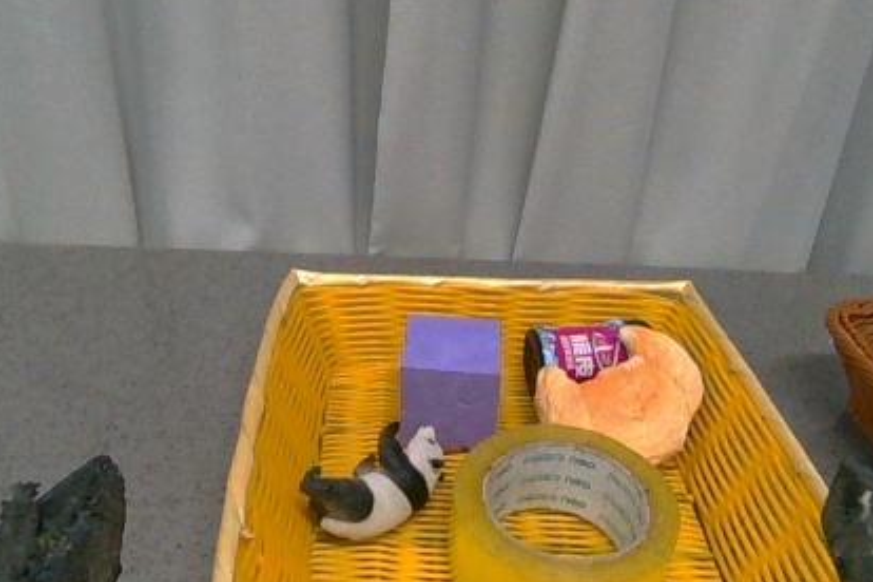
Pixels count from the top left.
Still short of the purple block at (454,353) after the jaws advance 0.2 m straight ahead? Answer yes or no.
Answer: yes
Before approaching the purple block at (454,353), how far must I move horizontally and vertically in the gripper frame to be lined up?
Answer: right: 0.028 m, then down: 0.186 m
